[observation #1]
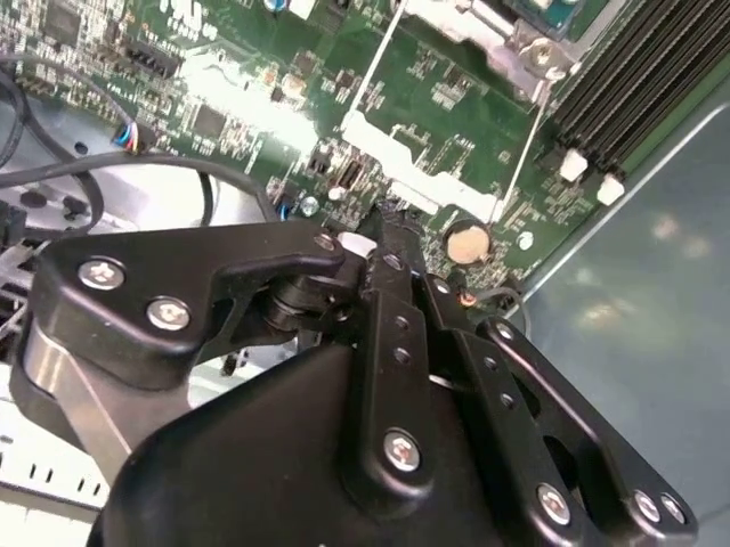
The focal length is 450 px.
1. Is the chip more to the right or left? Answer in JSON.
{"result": "left"}
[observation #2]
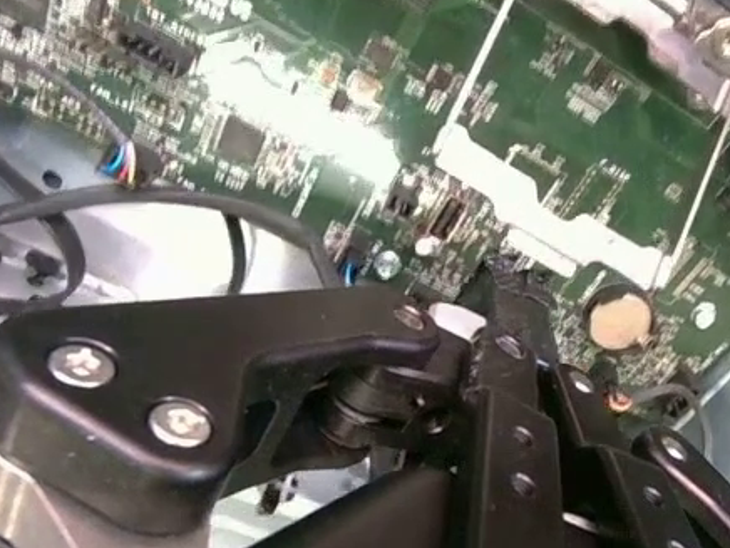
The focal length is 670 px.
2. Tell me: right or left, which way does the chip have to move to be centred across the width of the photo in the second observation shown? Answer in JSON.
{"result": "right"}
